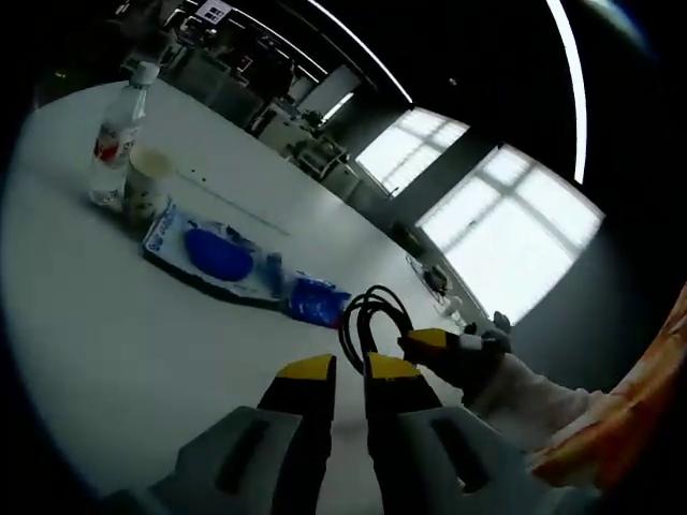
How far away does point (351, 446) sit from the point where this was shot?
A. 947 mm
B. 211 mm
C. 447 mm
B
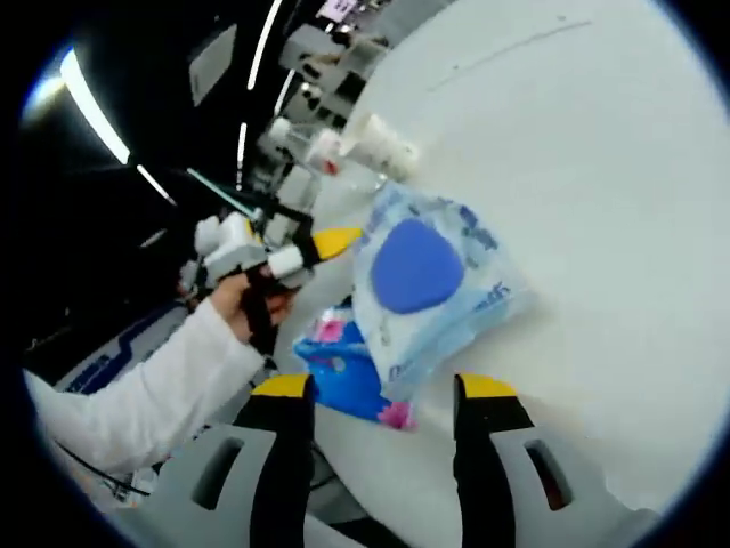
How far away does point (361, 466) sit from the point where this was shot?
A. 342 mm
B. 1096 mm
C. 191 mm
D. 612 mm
C
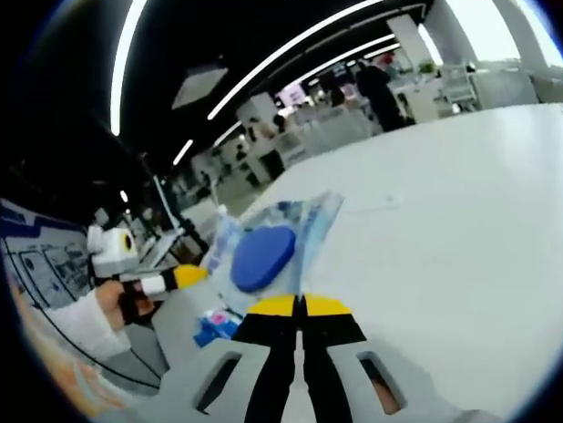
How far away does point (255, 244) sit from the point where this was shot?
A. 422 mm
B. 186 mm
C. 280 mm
B
